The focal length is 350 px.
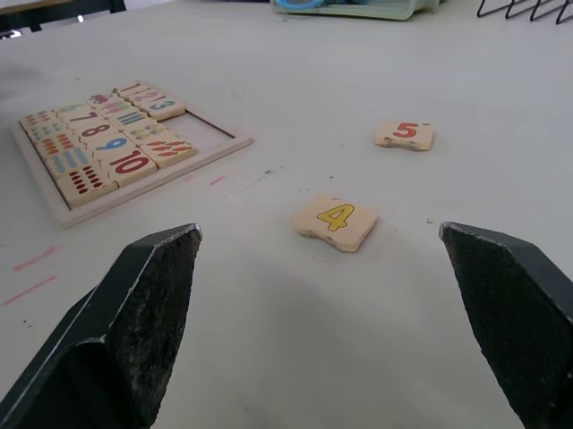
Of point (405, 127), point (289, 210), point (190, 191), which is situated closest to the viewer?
point (289, 210)

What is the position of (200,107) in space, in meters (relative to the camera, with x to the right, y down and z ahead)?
(-0.072, -0.091, 0.299)

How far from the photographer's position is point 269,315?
0.434 ft

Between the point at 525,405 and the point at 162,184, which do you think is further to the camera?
the point at 162,184

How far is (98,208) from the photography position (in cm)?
19.6

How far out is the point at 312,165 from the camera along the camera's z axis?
212 millimetres

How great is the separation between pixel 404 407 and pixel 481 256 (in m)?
0.05

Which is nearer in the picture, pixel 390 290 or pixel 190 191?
pixel 390 290

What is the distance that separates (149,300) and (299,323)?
0.07 m

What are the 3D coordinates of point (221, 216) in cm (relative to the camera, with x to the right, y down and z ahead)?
(-3.3, 0.2, 18.3)

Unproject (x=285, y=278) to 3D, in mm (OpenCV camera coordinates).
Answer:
(0, 27, 146)

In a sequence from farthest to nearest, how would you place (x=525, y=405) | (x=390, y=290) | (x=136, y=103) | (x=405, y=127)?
(x=136, y=103), (x=405, y=127), (x=390, y=290), (x=525, y=405)

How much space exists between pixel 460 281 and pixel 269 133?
0.18m

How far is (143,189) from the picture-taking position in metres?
0.21

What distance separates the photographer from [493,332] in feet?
0.25

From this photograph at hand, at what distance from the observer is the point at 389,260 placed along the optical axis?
5.82 inches

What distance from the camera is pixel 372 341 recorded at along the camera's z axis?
11.9cm

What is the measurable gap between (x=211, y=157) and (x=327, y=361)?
6.14 inches

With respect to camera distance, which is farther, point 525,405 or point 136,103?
point 136,103

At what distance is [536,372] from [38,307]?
0.17 meters

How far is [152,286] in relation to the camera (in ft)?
0.23

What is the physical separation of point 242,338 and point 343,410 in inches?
1.65

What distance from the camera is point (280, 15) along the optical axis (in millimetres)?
569
